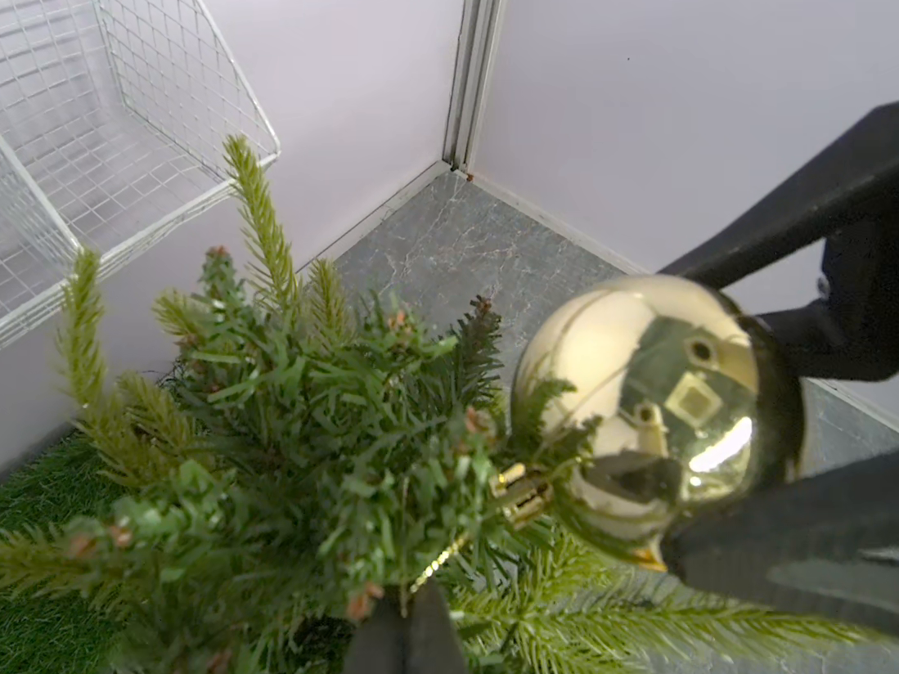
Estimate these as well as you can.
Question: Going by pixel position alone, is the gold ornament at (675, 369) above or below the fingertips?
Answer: above

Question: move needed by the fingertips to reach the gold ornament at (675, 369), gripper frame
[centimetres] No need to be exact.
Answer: 5 centimeters to the right, then 4 centimeters up, then 2 centimeters forward

